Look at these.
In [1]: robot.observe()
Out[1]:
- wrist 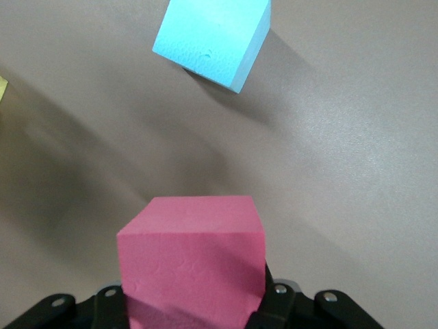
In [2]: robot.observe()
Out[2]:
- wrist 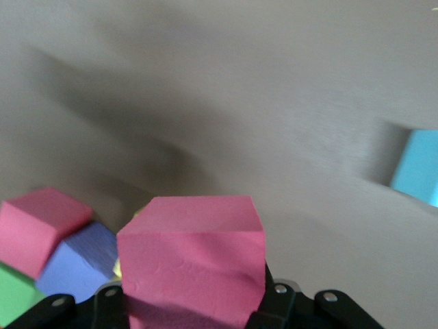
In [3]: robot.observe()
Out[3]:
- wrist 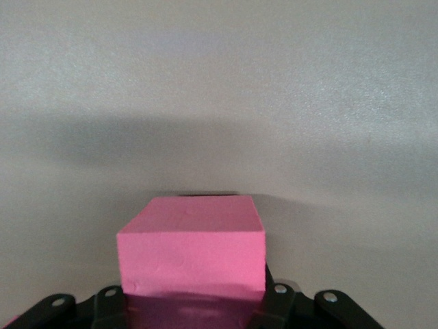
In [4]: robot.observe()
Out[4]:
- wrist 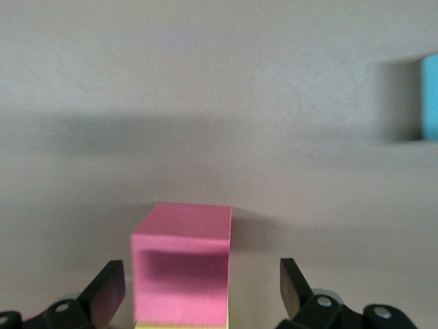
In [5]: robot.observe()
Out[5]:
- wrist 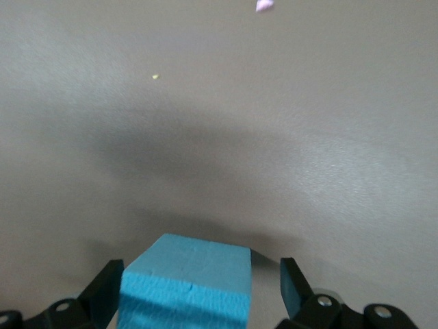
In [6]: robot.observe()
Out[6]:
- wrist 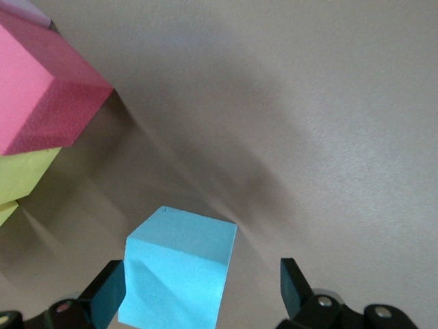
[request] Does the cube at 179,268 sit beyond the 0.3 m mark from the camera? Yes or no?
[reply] no
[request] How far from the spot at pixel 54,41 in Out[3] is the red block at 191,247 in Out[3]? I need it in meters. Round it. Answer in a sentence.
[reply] The vector from the red block at 191,247 in Out[3] to the spot at pixel 54,41 in Out[3] has a length of 0.16 m.
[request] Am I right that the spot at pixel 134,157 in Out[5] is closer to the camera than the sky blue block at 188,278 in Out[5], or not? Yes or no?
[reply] no
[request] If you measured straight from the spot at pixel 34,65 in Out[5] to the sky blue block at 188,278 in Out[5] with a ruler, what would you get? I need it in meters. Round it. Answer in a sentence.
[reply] The Euclidean distance from the spot at pixel 34,65 in Out[5] to the sky blue block at 188,278 in Out[5] measures 0.18 m.
